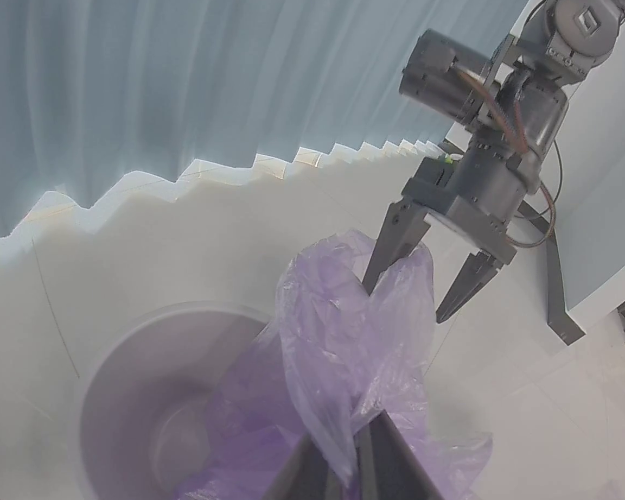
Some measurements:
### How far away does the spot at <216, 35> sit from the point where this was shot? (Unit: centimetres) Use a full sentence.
The distance from the camera to the spot at <216, 35> is 54.7 cm.

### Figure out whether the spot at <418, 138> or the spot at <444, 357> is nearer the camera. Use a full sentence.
In this photo, of the spot at <444, 357> and the spot at <418, 138>, the one closer to the camera is the spot at <444, 357>.

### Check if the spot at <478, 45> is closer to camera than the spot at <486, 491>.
no

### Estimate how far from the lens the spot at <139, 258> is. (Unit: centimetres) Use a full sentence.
The estimated depth of the spot at <139, 258> from the camera is 54.5 cm.

